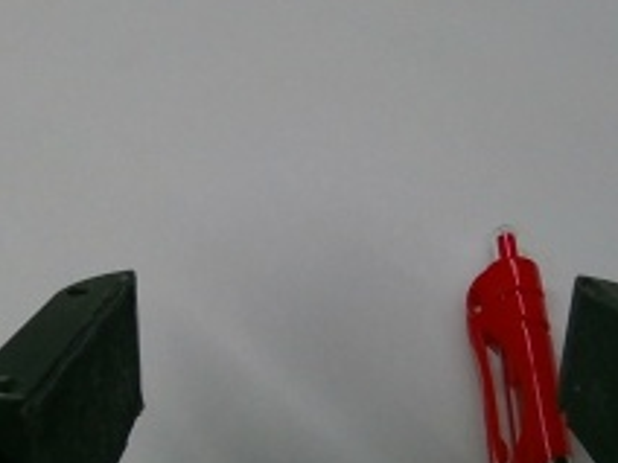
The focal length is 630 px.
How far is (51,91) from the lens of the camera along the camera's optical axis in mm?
198

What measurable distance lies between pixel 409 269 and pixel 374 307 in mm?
13

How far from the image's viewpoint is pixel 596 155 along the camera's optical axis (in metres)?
0.165

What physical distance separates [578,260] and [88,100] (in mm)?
146

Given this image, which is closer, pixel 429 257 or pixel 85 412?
pixel 85 412

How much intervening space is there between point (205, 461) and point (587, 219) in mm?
104

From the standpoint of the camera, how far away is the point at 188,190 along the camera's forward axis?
16.8 centimetres

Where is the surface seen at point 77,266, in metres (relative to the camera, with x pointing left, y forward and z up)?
(0.058, 0.155, -0.009)

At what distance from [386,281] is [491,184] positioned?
0.039 meters

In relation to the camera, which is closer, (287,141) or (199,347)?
(199,347)

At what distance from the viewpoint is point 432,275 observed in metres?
0.146

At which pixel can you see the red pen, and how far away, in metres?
[520, 397], 0.118 metres

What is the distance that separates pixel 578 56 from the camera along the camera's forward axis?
190 millimetres

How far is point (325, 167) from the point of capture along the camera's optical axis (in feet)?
0.555

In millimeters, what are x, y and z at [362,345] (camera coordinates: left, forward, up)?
(-11, 136, -25)

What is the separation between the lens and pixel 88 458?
0.245 ft

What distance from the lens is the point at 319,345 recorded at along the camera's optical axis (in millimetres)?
137

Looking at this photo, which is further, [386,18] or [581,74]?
[386,18]
